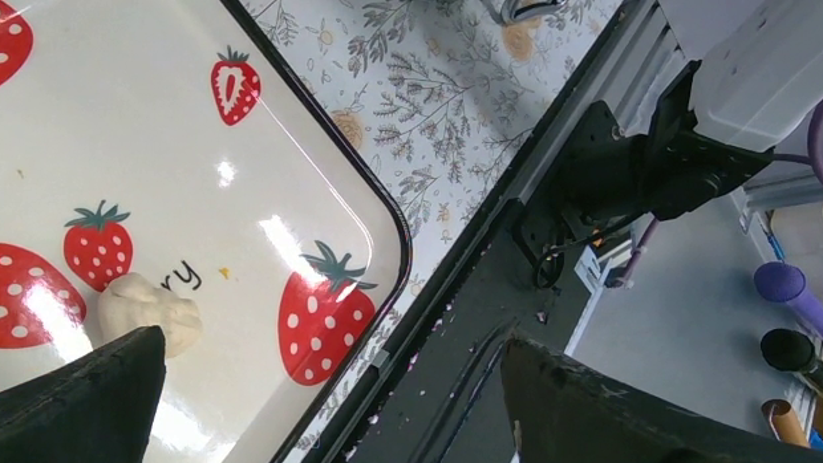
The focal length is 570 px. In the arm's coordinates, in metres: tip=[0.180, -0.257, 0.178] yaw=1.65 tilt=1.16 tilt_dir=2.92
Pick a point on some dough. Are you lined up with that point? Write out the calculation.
Dough: pixel (136, 303)
Where the gripper would land if it went straight down: (146, 357)
Offset right in the image ≈ -0.015 m
Offset up in the image ≈ 0.023 m
Image right, in the arm's axes = (cos(yaw), sin(yaw)) = (cos(1.65), sin(1.65)) = (-0.079, 0.997)
Image up, in the arm's axes = (-sin(yaw), cos(yaw)) = (-0.997, -0.079)
Move = offset right · image right + offset up · image up = -0.015 · (-0.079, 0.997) + 0.023 · (-0.997, -0.079) = (-0.022, -0.017) m
New position = tip + move = (0.180, -0.257) + (-0.022, -0.017) = (0.158, -0.274) m
Distance to move = √((-0.022)² + (-0.017)²) = 0.028 m
Lined up (within 0.02 m)? 0.028 ≥ 0.02, so no
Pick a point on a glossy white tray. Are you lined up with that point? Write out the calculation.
Glossy white tray: pixel (88, 89)
Where the gripper would land if it went straight down: (146, 357)
Offset right in the image ≈ -0.040 m
Offset up in the image ≈ 0.131 m
Image right, in the arm's axes = (cos(yaw), sin(yaw)) = (cos(1.65), sin(1.65)) = (-0.079, 0.997)
Image up, in the arm's axes = (-sin(yaw), cos(yaw)) = (-0.997, -0.079)
Move = offset right · image right + offset up · image up = -0.040 · (-0.079, 0.997) + 0.131 · (-0.997, -0.079) = (-0.127, -0.050) m
New position = tip + move = (0.180, -0.257) + (-0.127, -0.050) = (0.053, -0.307) m
Distance to move = √((-0.127)² + (-0.050)²) = 0.136 m
Lined up (within 0.02 m)? 0.136 ≥ 0.02, so no
